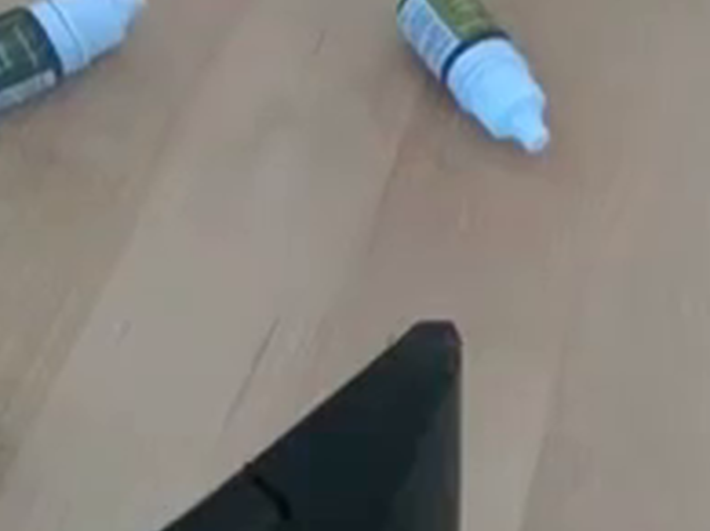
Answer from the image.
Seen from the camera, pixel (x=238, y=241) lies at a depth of 25.0 cm.
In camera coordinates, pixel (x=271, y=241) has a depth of 25.0 cm.
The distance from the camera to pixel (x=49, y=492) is 22.2 cm.
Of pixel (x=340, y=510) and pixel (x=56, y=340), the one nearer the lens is pixel (x=340, y=510).
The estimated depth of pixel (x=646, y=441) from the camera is 22.3 cm.
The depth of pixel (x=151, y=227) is 25.2 cm.
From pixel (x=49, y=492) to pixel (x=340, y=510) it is 16.3 cm.
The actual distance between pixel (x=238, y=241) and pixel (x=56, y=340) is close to 4.1 cm.
